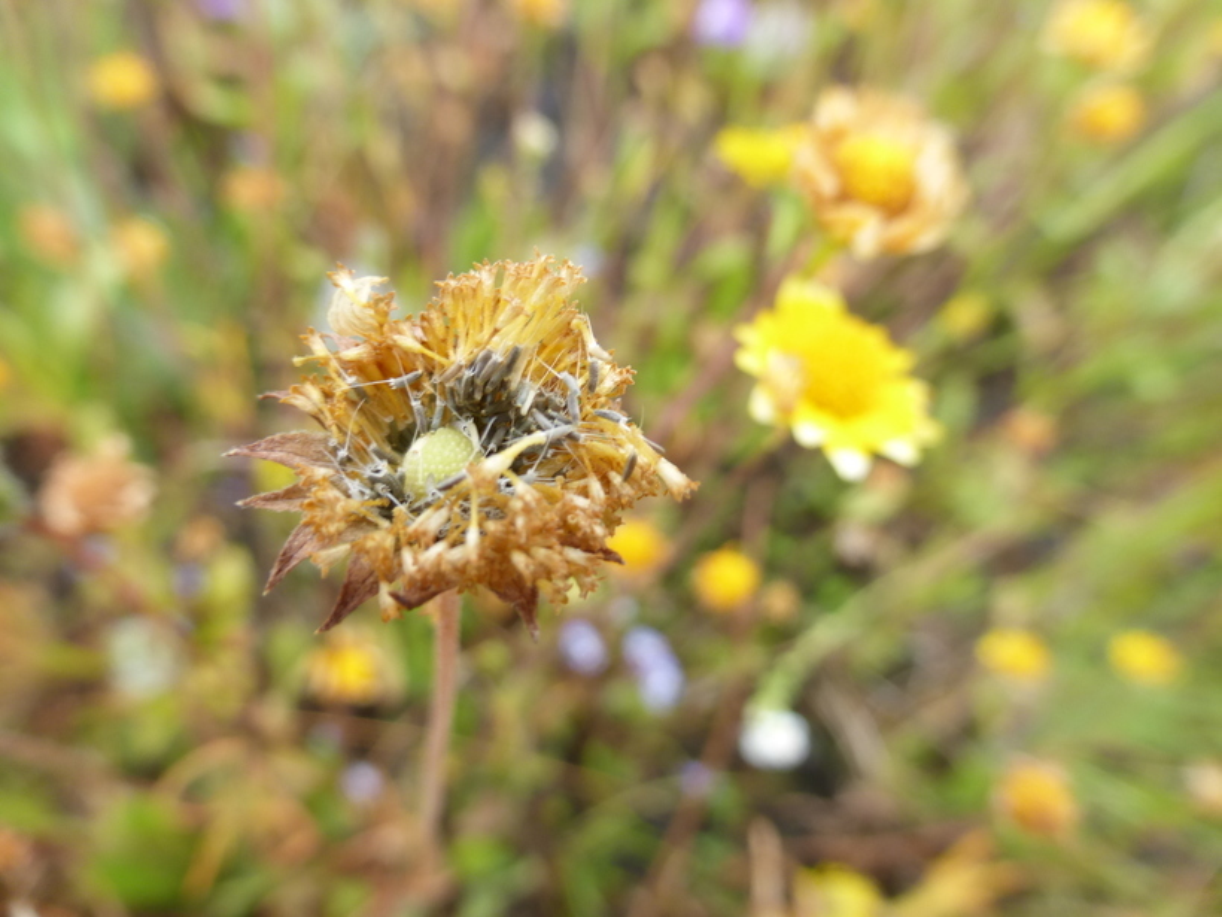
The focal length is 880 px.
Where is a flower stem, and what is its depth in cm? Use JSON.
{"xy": [438, 717], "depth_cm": 6.1}
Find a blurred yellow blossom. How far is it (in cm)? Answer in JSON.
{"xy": [833, 380], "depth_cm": 8.7}
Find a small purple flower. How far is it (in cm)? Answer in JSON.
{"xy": [653, 668], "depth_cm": 12.4}
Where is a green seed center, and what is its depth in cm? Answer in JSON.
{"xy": [435, 459], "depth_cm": 5.3}
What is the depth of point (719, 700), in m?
0.13
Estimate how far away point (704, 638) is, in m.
0.13
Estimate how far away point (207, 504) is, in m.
0.14
